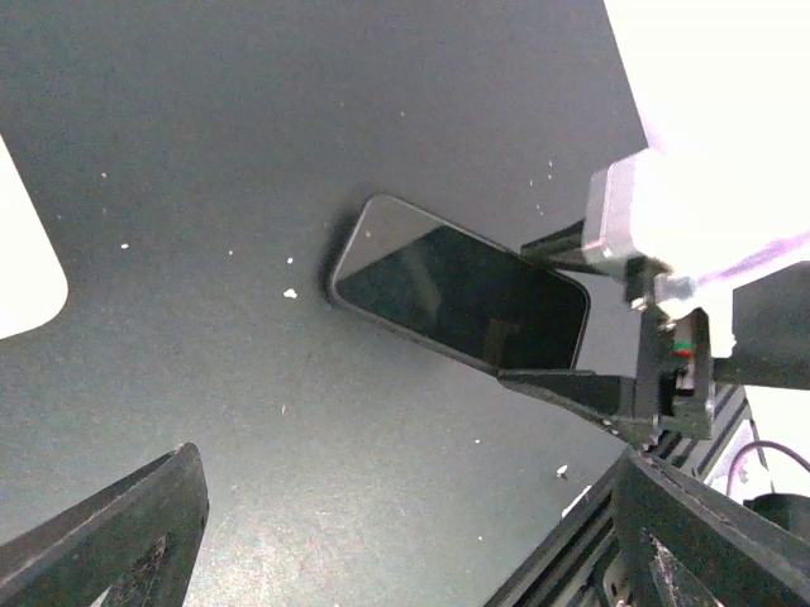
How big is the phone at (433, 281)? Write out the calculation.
Real size ≈ 14.2 cm
Opposite edges: (348, 242), (578, 350)
Size in pixels = √((578 - 348)² + (350 - 242)²) = 254 px
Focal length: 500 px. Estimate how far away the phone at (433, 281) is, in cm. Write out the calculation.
Depth = focal length × real size / size in pixels = 500 × 14.2 / 254 = 28.0 cm
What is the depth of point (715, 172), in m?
0.60
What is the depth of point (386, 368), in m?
0.29
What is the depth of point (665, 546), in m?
0.08
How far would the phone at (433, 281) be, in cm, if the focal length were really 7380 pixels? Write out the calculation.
Depth = focal length × real size / size in pixels = 7380 × 14.2 / 254 = 412.6 cm
